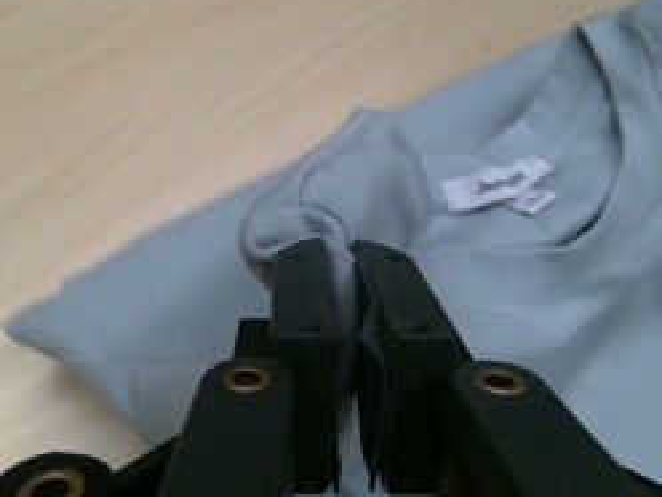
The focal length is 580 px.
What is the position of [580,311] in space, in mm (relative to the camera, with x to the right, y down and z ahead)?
(98, 25, 234)

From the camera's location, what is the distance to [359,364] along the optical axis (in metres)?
0.09

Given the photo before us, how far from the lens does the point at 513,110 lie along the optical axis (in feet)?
0.93

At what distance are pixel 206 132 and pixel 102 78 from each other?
0.222 feet

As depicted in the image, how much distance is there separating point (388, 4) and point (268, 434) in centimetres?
35.1

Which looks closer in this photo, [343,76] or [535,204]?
[535,204]

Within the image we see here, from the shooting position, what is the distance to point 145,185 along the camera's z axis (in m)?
0.27

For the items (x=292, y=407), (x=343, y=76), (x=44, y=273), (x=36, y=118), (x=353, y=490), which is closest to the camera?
(x=292, y=407)

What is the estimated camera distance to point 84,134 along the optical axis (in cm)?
27.7

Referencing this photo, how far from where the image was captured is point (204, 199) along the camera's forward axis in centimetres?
26.5

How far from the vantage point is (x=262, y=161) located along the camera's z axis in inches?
11.01

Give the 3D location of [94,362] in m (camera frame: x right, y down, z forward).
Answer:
(-0.086, 0.041, 0.204)

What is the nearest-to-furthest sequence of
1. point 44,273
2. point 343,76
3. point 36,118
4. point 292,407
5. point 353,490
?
point 292,407 → point 353,490 → point 44,273 → point 36,118 → point 343,76

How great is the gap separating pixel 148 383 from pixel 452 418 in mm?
156

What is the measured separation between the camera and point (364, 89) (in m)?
0.32

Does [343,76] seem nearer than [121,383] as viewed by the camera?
No

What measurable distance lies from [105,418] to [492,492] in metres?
0.18

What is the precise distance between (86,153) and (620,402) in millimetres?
256

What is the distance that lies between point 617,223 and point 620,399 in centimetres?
7.1

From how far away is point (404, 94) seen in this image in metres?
0.32

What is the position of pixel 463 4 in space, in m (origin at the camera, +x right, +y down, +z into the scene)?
(0.082, -0.153, 0.374)

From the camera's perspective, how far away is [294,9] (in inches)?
13.81

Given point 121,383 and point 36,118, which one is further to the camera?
point 36,118
